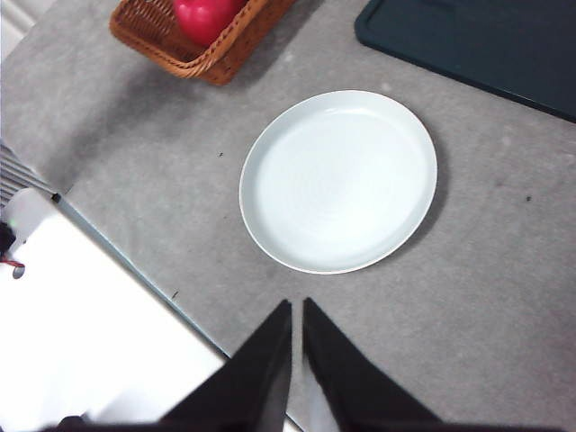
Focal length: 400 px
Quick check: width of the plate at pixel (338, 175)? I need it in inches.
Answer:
7.3
